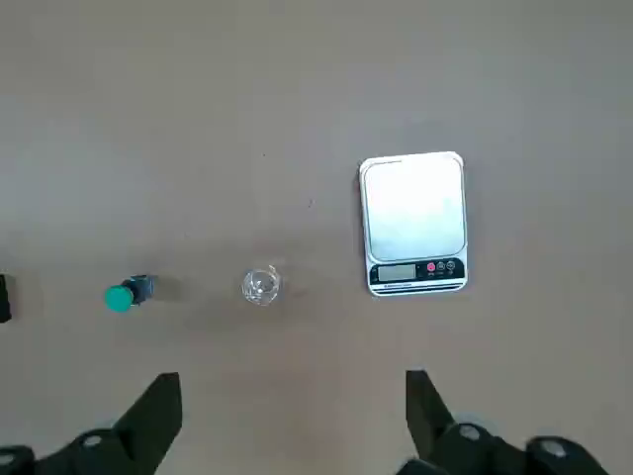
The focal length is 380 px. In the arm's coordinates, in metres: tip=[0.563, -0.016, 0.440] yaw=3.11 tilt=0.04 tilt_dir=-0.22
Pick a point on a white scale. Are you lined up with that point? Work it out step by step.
White scale: at (413, 208)
Where the gripper would land: (325, 244)
Gap right in the image ≈ 0.126 m
Gap up in the image ≈ 0.056 m
Image right, in the arm's axes = (cos(yaw), sin(yaw)) = (cos(3.11), sin(3.11)) = (-1.000, 0.032)
Image up, in the arm's axes = (-sin(yaw), cos(yaw)) = (-0.032, -1.000)
Move = gap right · image right + gap up · image up = 0.126 · (-1.000, 0.032) + 0.056 · (-0.032, -1.000) = (-0.128, -0.052) m
Target = tip + move = (0.563, -0.016) + (-0.128, -0.052) = (0.435, -0.068) m
Distance to move = √((-0.128)² + (-0.052)²) = 0.138 m
Lined up (within 0.02 m)? 0.138 ≥ 0.02, so no
